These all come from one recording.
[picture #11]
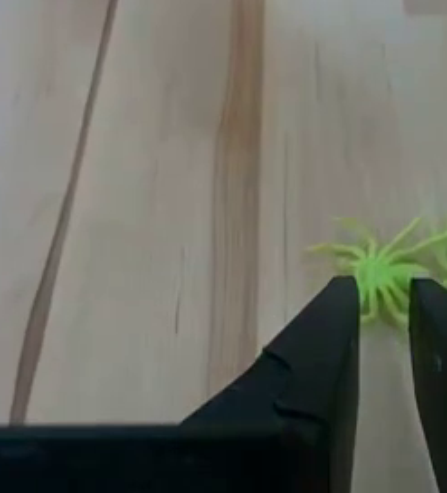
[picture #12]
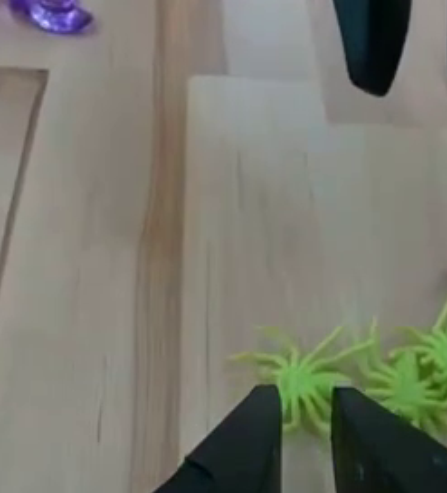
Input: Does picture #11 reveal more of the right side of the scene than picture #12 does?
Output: no
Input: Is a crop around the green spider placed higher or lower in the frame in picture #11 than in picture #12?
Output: higher
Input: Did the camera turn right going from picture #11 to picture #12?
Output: yes
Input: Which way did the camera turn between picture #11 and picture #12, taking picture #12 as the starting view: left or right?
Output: left
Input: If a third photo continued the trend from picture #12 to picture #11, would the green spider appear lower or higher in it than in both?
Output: higher
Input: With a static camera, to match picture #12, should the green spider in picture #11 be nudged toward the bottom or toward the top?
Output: toward the bottom
